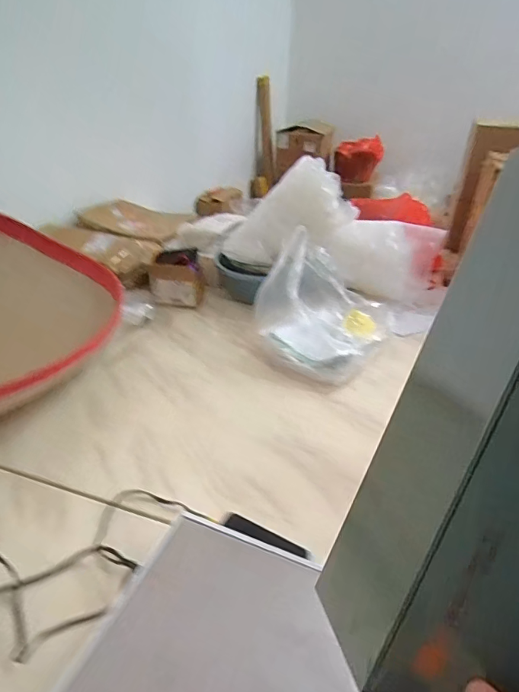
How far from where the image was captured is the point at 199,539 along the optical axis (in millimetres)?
539

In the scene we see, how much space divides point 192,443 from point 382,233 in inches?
33.56

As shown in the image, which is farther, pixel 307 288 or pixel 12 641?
pixel 307 288

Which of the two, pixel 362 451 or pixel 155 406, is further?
pixel 155 406

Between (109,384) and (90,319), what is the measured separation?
0.257m

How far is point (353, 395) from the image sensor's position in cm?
100.1

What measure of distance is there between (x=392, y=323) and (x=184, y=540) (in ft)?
2.843

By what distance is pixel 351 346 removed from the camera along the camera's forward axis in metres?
1.069

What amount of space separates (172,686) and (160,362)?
29.77 inches

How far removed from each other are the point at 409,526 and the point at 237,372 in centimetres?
49.4

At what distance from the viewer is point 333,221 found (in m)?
1.293

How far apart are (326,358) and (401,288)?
504 mm

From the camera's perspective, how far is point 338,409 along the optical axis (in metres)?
0.963

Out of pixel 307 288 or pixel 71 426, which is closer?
pixel 71 426

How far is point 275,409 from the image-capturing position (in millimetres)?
966

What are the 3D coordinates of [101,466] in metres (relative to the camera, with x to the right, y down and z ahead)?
(-0.282, 0.215, 0.801)

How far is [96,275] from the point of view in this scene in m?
1.225

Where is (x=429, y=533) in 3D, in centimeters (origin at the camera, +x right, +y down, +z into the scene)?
(29.6, 32.7, 78.5)

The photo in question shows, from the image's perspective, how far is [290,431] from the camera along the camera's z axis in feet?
2.978

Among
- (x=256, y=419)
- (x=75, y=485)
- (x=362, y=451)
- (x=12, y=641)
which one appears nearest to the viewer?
(x=12, y=641)

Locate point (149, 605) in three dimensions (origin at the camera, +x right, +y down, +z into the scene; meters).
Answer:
(-0.116, 0.273, 0.473)

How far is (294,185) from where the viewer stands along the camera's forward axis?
1.220 meters

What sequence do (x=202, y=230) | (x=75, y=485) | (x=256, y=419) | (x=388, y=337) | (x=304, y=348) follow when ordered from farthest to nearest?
(x=202, y=230)
(x=388, y=337)
(x=304, y=348)
(x=256, y=419)
(x=75, y=485)
